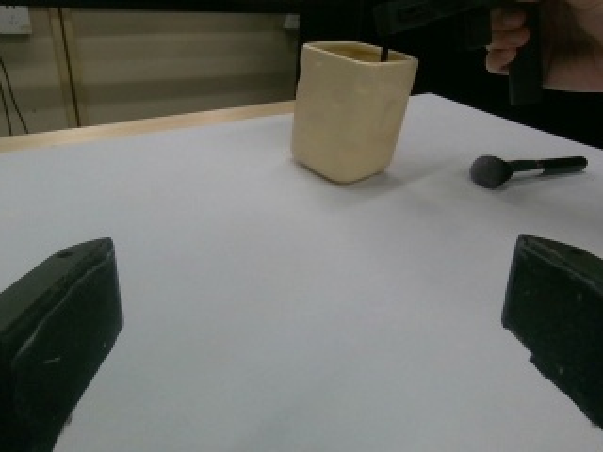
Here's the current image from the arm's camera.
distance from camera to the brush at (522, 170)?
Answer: 0.429 metres
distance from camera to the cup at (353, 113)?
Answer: 0.338 metres
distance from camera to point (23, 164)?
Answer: 0.333 metres
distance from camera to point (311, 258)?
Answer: 0.280 metres
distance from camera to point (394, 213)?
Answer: 0.349 metres
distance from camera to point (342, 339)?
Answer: 0.223 metres
